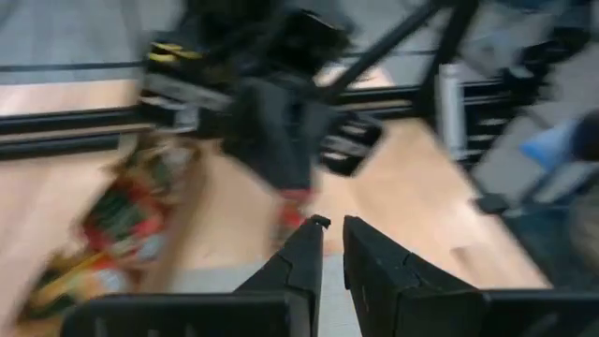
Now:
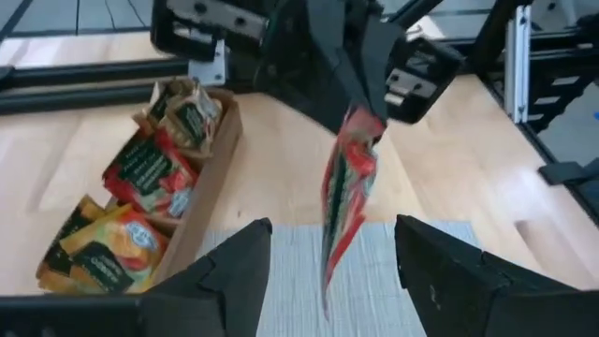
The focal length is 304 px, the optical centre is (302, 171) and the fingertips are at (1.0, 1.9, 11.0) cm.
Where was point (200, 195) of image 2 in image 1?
[169, 238]
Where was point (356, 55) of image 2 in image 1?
[299, 126]
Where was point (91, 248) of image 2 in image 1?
[65, 297]
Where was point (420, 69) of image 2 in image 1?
[354, 134]
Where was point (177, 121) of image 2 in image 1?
[148, 170]
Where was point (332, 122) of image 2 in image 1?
[278, 182]
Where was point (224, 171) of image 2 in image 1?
[191, 215]
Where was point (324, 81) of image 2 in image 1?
[272, 150]
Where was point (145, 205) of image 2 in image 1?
[117, 251]
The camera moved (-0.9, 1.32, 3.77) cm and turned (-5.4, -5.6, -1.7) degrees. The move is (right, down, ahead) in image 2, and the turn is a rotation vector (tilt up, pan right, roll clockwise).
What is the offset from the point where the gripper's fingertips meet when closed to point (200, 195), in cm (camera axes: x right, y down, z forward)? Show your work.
In image 1: (169, 238)
Lens distortion: small
With the camera's turn undone = (169, 238) rotated by (5.4, 5.6, 1.7) degrees = (203, 203)
Shift in y = 203 - 195 = 8 px, too small to triangulate
Estimated depth ~ 28.7 cm
Right of the camera = (x - centre x) * depth / focal length = (200 - 302) * 28.7 / 304 = -9.6 cm
Down from the camera = (y - centre y) * depth / focal length = (195 - 171) * 28.7 / 304 = 2.3 cm
Offset = (right, down, depth) - fingertips = (-9.6, 2.3, 28.7) - (1.0, 1.9, 11.0) = (-10.6, 0.4, 17.7) cm
Would the fingertips close on that exact spot? no
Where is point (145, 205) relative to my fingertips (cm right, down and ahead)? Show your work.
In image 1: (117, 251)
Lens distortion: small, but the point shifts too little to triangulate reliably
Estimated depth ~ 25.9 cm
Right of the camera = (x - centre x) * depth / focal length = (145 - 302) * 25.9 / 304 = -13.4 cm
Down from the camera = (y - centre y) * depth / focal length = (205 - 171) * 25.9 / 304 = 2.9 cm
Offset = (right, down, depth) - fingertips = (-13.4, 2.9, 25.9) - (1.0, 1.9, 11.0) = (-14.4, 1.0, 14.9) cm
Would the fingertips close on that exact spot? no
